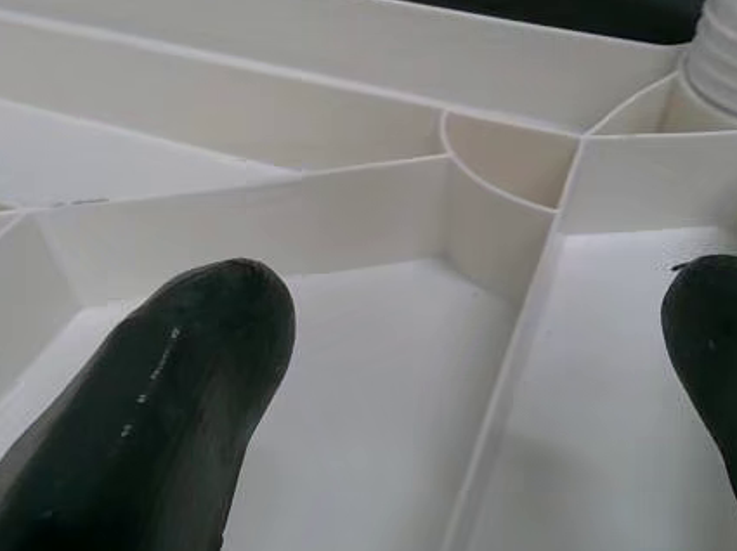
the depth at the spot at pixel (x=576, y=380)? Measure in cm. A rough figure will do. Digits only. 15
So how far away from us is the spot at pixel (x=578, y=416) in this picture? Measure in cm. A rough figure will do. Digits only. 15
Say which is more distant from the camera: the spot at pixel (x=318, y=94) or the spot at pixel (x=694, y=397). spot at pixel (x=318, y=94)
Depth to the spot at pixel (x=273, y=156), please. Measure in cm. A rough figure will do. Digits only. 24
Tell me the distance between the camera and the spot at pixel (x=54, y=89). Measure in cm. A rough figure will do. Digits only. 27
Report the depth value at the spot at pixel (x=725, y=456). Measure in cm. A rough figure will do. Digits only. 8
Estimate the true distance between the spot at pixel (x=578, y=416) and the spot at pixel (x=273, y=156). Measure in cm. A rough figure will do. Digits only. 14
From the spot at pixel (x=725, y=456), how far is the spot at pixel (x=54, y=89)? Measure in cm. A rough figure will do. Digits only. 26
